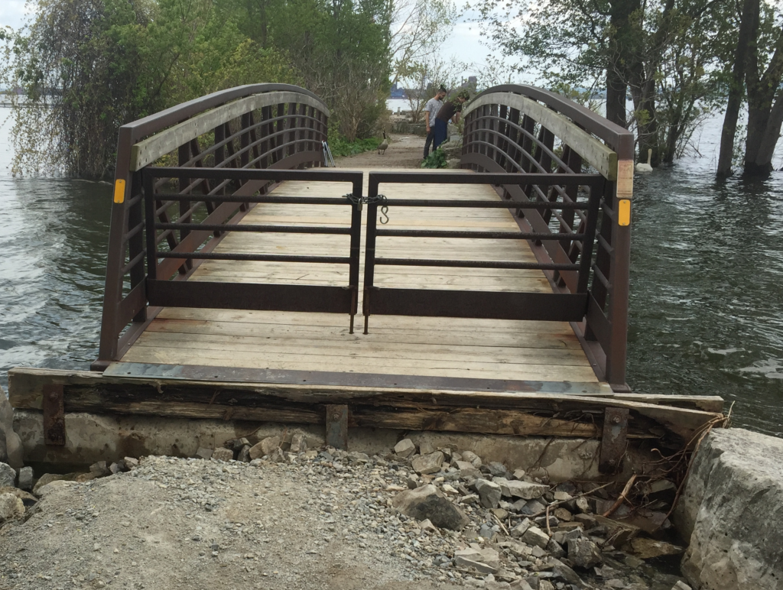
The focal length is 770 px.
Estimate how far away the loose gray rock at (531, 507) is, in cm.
432.0
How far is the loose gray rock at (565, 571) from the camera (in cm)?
378.7
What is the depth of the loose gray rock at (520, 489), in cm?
438.3
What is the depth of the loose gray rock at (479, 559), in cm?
356.4
